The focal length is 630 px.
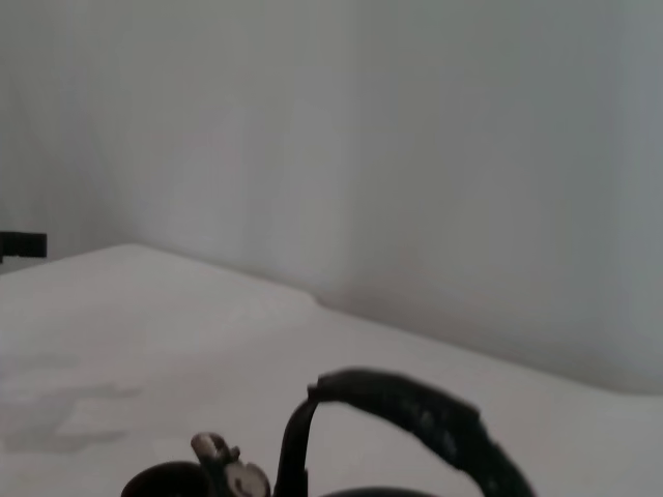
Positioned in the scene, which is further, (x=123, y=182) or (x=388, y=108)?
(x=123, y=182)

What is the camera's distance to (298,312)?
2.247 ft

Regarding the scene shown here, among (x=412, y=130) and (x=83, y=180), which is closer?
(x=412, y=130)

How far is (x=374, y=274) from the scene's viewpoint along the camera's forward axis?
0.686m

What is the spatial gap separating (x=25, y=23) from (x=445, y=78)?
80.4 cm

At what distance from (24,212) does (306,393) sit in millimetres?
999

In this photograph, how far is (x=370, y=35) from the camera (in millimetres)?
605

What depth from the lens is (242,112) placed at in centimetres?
75.7

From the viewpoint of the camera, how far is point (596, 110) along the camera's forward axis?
0.484 metres

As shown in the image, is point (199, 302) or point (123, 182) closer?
point (199, 302)

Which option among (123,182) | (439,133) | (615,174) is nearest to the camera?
(615,174)

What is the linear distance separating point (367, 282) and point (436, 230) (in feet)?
0.383

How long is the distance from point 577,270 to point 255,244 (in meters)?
0.418

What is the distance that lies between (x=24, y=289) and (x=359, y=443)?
55.0 cm

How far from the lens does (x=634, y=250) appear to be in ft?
1.625

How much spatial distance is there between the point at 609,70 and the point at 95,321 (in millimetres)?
555

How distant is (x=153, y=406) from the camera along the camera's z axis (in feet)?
1.659

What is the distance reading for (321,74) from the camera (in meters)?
0.659

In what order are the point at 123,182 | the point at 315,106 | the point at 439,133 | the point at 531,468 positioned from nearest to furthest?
1. the point at 531,468
2. the point at 439,133
3. the point at 315,106
4. the point at 123,182

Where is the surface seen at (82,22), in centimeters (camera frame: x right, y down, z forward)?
(-37.5, -33.4, 92.8)

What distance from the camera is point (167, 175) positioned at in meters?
0.902

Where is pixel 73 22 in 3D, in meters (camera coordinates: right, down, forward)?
(-0.395, -0.339, 0.943)

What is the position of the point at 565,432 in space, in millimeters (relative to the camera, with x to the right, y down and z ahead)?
(161, 130, 449)
